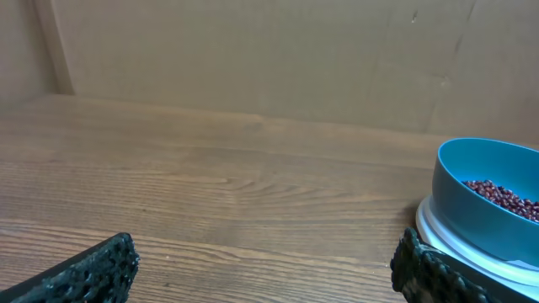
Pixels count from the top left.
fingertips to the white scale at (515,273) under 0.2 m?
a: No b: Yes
a
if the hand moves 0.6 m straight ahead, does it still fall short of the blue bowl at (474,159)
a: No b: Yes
a
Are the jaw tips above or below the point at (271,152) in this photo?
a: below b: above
a
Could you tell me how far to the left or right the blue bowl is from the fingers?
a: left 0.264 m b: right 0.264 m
b
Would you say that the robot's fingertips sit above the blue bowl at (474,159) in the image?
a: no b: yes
a
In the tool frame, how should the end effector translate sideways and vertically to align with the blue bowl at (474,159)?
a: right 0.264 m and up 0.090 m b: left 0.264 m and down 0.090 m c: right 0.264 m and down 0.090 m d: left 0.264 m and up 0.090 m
c
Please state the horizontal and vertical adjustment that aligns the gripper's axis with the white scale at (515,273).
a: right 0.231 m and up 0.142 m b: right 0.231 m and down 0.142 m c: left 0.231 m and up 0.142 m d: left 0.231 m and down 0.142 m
b
